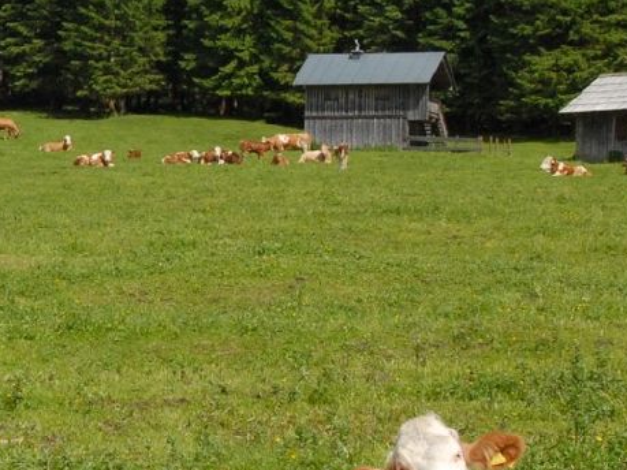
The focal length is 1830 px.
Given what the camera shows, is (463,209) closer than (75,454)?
No

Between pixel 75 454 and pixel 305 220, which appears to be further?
pixel 305 220

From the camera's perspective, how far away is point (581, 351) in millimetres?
15278

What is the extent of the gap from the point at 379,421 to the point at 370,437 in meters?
0.74

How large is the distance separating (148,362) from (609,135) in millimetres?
44315

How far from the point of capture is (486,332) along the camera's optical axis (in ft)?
53.4

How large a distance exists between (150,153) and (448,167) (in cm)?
1581

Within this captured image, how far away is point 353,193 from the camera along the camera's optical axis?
34.7m

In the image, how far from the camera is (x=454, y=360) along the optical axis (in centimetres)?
1473

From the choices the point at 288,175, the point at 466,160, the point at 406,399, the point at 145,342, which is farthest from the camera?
the point at 466,160

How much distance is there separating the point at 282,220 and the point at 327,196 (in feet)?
17.5

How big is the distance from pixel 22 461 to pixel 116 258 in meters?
12.5

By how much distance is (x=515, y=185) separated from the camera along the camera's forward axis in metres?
38.2

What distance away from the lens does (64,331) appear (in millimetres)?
16054

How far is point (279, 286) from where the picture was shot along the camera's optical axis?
20.0m

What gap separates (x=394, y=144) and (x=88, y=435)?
59.0m

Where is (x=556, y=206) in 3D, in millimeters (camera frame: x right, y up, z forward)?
(3970, 468, 31614)

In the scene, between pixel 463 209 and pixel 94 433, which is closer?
pixel 94 433

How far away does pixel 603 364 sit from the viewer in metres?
14.2

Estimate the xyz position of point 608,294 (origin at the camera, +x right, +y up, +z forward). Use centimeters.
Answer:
(294, -60, 1937)

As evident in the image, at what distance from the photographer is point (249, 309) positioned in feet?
58.7

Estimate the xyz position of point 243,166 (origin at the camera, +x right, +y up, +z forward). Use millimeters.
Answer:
(-1795, 1768, 47259)

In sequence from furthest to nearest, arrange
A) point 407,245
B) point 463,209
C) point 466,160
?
point 466,160
point 463,209
point 407,245
